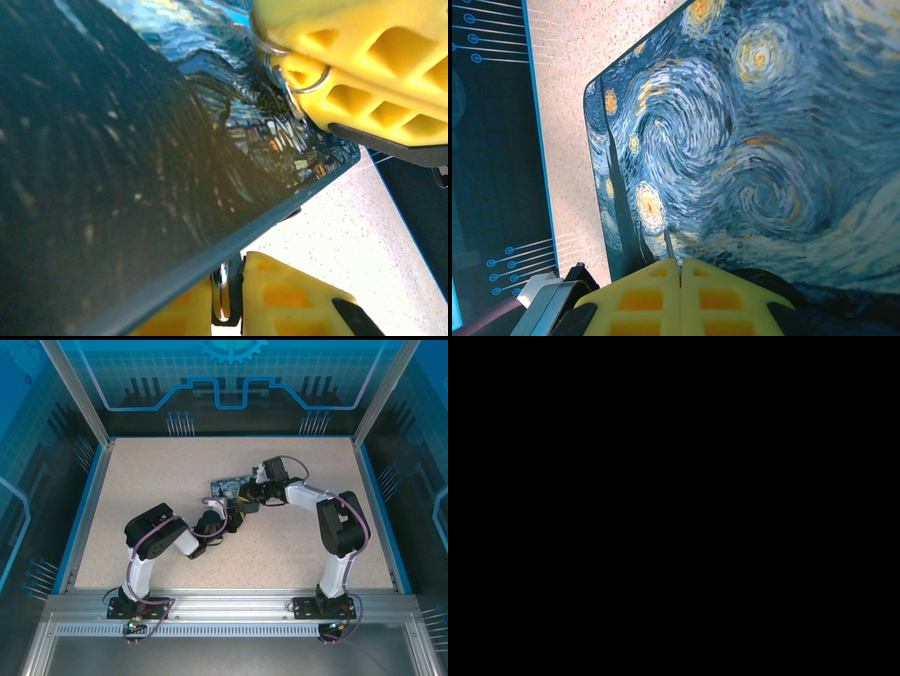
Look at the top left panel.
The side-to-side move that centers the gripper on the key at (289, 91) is 1.6cm right.
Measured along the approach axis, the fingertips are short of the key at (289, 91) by 0.6cm.
